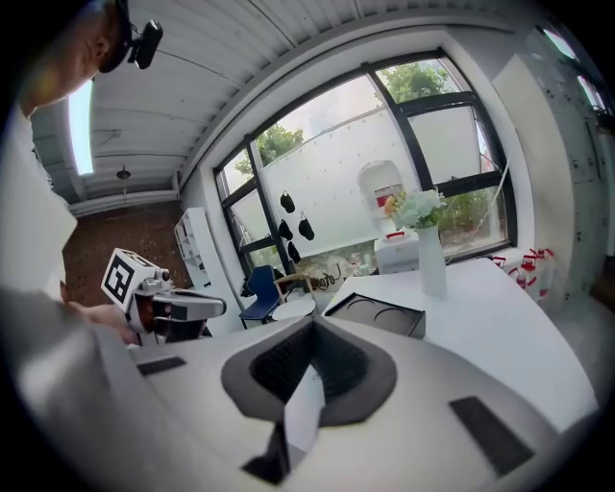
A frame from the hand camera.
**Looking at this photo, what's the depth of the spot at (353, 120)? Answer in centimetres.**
around 118.1 centimetres

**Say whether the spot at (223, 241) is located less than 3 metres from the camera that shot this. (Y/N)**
Y

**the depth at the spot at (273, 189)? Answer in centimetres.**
around 175.6 centimetres

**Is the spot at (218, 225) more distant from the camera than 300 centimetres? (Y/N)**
N

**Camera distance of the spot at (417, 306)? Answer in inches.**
around 15.3 inches

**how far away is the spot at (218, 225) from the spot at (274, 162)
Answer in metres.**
around 1.293 metres

